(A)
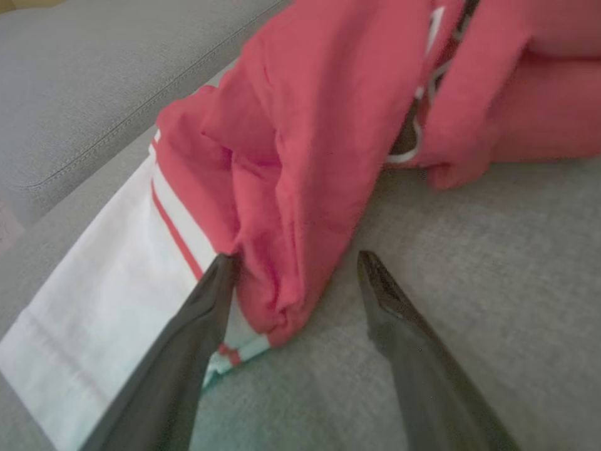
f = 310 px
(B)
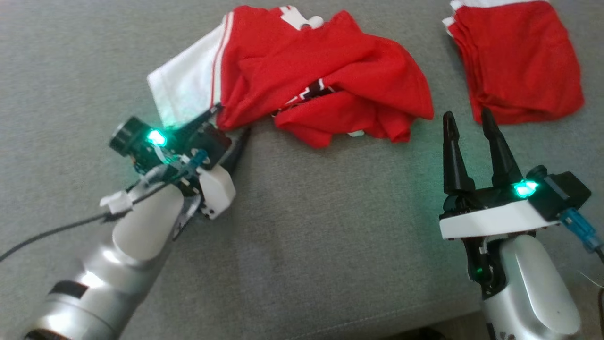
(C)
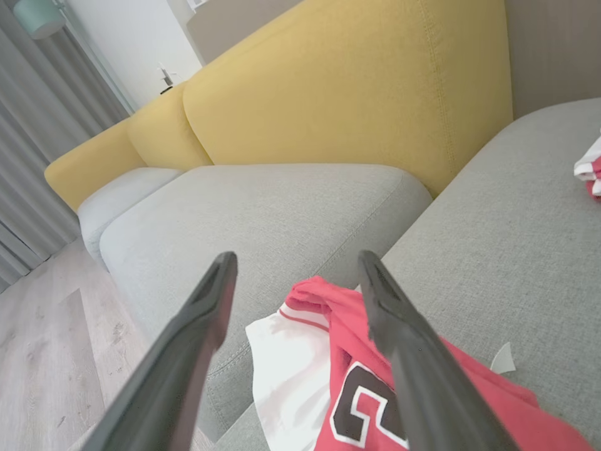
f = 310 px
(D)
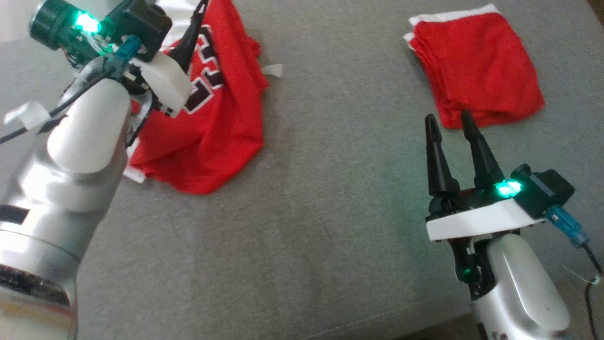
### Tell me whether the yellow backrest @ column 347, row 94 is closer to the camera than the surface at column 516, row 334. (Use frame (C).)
no

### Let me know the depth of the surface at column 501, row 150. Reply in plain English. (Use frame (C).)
0.469 meters.

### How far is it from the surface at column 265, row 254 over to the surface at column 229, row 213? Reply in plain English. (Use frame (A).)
It comes to 0.023 meters.

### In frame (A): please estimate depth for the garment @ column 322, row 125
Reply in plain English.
0.089 meters, roughly.

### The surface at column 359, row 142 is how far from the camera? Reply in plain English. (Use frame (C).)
Roughly 0.714 meters from the viewpoint.

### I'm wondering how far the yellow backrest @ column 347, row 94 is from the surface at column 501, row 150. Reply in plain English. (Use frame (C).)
They're about 0.327 meters apart.

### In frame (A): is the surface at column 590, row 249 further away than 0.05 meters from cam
yes

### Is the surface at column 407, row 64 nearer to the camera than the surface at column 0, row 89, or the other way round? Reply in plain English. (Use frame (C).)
I'd say the surface at column 407, row 64.

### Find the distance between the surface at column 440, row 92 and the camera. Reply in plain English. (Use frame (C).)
Around 0.551 meters.

